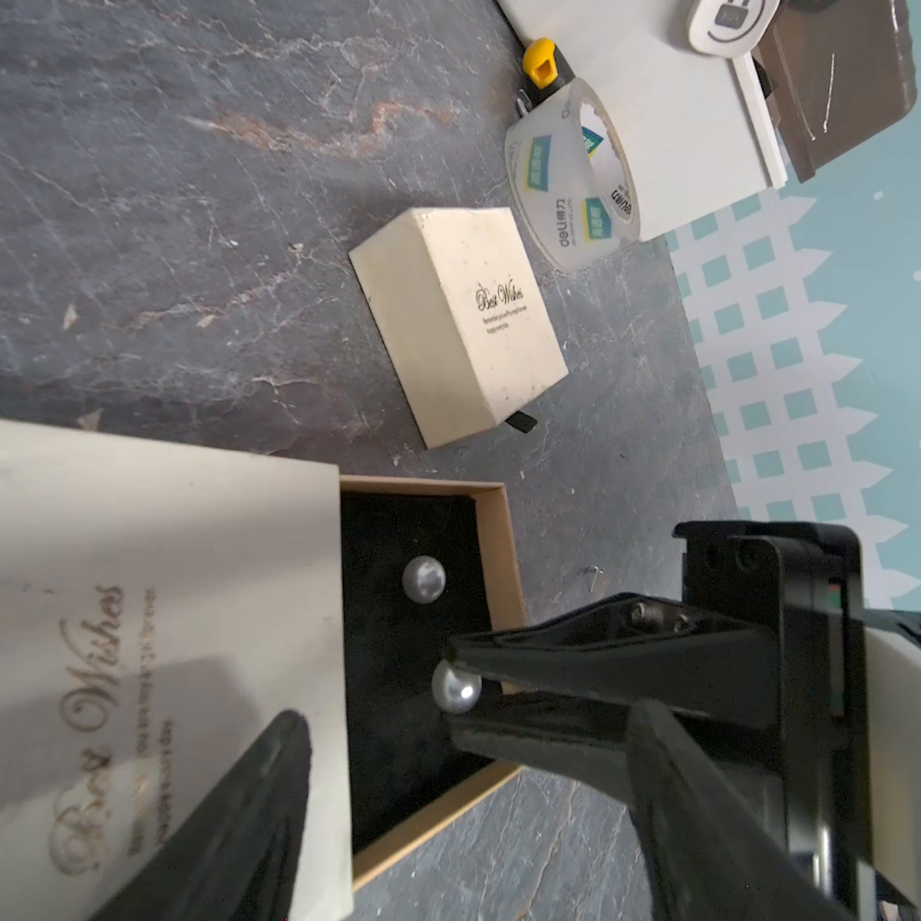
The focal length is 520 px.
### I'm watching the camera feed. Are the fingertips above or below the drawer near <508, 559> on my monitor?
below

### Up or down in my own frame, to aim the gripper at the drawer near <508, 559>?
down

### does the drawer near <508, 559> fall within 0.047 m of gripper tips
no

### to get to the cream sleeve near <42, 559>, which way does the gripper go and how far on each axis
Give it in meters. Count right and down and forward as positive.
-0.068, -0.036, 0.004

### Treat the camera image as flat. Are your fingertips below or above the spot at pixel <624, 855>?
above

